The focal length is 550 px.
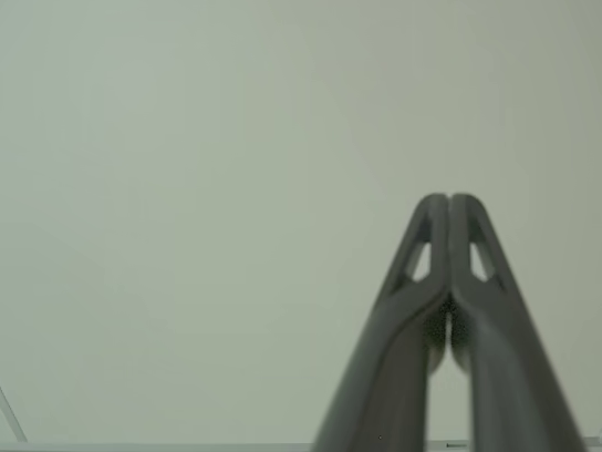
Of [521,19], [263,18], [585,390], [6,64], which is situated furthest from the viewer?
[585,390]

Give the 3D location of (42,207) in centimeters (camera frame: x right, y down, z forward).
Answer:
(-33.6, -2.8, 83.6)

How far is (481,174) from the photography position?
667 millimetres

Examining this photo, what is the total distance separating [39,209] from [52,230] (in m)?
0.034

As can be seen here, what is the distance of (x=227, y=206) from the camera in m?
0.774

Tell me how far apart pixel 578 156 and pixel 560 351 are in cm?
33.0

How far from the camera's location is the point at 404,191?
27.64 inches

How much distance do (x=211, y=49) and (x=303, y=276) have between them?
328mm

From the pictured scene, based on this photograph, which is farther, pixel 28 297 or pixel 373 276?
pixel 28 297

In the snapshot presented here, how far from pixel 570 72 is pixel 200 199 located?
1.648 feet

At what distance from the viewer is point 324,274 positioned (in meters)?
0.798

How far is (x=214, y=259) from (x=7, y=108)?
1.022 feet

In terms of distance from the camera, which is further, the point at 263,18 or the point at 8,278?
the point at 8,278

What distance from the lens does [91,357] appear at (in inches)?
38.19

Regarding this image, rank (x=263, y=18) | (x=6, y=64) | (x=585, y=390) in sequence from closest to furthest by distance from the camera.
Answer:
1. (x=263, y=18)
2. (x=6, y=64)
3. (x=585, y=390)

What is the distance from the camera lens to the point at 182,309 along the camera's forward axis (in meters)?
0.882

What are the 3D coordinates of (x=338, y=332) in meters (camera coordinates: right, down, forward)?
(0.056, 0.161, 0.849)

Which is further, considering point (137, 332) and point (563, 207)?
point (137, 332)

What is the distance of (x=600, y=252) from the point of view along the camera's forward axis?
685 mm

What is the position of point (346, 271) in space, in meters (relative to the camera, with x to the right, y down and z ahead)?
(0.064, 0.065, 0.788)

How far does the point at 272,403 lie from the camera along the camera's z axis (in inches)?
37.45

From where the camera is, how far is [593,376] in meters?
0.799

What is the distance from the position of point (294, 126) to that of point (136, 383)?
1.741 ft
